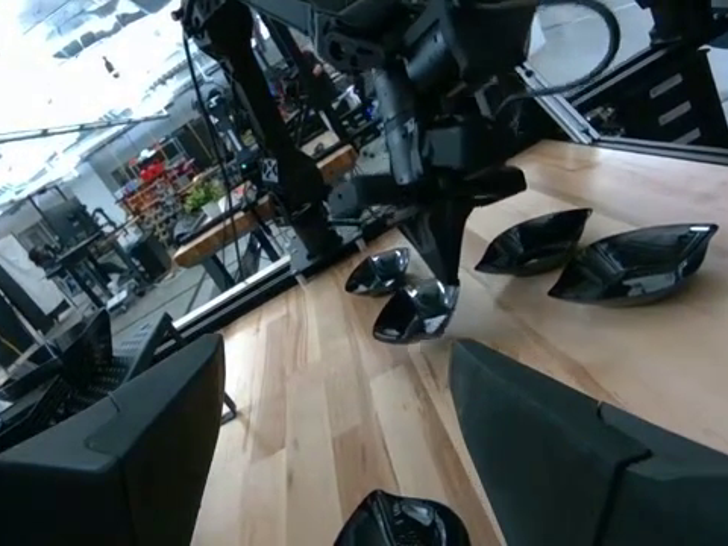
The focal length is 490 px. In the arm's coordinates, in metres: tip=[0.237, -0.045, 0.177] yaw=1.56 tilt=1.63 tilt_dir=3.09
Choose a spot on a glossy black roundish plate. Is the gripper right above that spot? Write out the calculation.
Glossy black roundish plate: pixel (630, 270)
Going straight down, the gripper lands: below the picture
Offset right in the picture: about 0.179 m
Offset up in the picture: about 0.252 m
Picture right, in the arm's axes = (cos(yaw), sin(yaw)) = (cos(1.56), sin(1.56)) = (0.011, 1.000)
Picture up, in the arm's axes = (-sin(yaw), cos(yaw)) = (-1.000, 0.011)
Move = offset right * picture right + offset up * picture up = 0.179 * (0.011, 1.000) + 0.252 * (-1.000, 0.011) = (-0.250, 0.182) m
New position = tip + move = (0.237, -0.045) + (-0.250, 0.182) = (-0.013, 0.137) m
Distance to move = sqrt((-0.250)^2 + 0.182^2) = 0.309 m
Lined up (within 0.02 m)? 0.309 >= 0.02, so no
